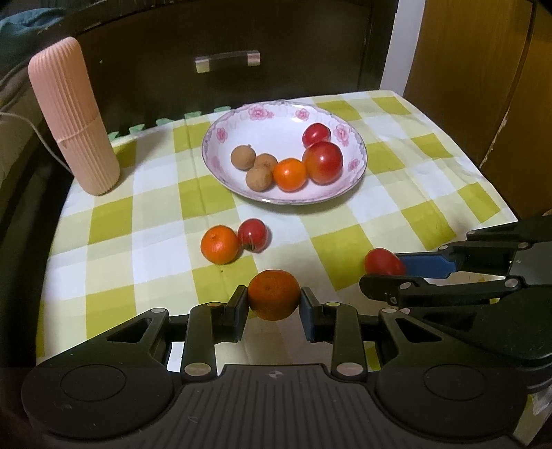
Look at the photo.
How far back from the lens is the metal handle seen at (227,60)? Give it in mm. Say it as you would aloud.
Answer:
Two hundred eighty-nine millimetres.
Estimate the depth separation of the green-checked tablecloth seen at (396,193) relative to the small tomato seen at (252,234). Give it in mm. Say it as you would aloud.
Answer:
Sixty-two millimetres.
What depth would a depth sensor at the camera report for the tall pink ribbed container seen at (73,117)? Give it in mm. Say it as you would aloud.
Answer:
One hundred seventy millimetres.
